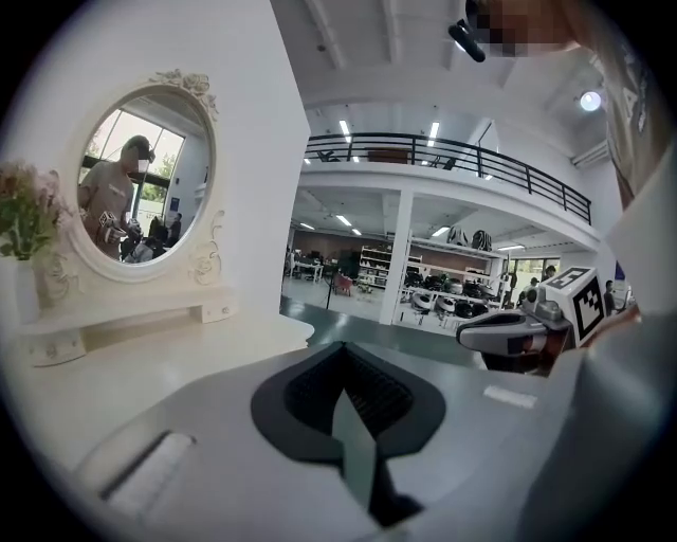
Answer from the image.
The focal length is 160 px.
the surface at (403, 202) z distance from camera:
258.0 cm
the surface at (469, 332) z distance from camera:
14.5 cm
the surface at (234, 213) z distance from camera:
60.6 cm
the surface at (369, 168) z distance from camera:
264.0 cm
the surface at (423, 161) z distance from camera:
269.1 cm
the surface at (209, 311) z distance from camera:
44.9 cm
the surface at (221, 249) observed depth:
57.6 cm
